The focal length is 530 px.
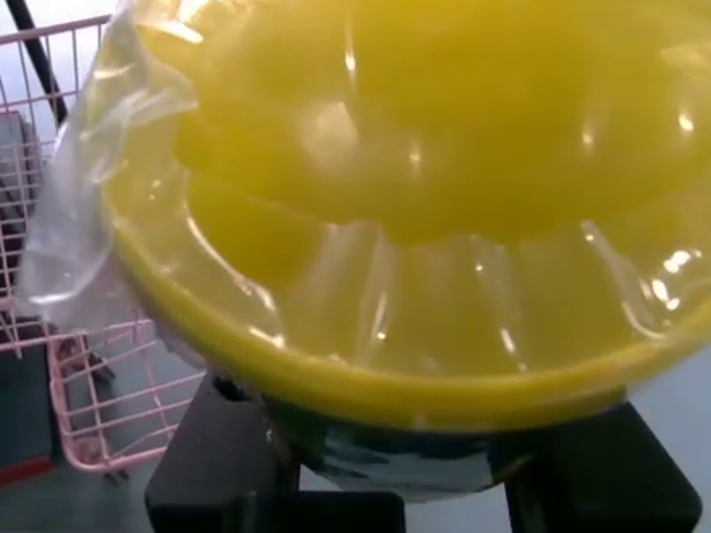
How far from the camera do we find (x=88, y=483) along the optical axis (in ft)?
3.182

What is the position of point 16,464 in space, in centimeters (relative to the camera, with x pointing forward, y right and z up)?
(87.2, -55.9, -32.7)

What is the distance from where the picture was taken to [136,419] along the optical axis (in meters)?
0.982

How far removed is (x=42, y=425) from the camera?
89.6 centimetres

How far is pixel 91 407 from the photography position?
3.133 ft

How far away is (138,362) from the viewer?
3.423ft

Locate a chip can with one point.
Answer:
(461, 215)

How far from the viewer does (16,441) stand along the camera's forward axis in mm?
878

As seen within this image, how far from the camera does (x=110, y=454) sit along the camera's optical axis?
3.054 feet

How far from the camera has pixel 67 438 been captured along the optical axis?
89.8 cm
